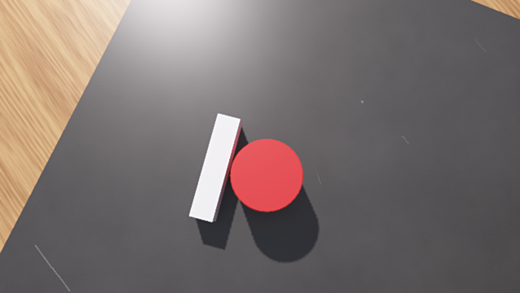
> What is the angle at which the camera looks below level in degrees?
~81 degrees
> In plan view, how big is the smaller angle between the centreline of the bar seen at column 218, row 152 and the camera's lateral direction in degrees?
~75 degrees
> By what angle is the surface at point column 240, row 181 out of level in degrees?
~0 degrees
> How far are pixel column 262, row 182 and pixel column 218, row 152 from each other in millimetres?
~36 mm
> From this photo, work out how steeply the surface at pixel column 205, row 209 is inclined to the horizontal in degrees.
~0 degrees
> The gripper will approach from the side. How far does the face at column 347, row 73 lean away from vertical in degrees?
~90 degrees
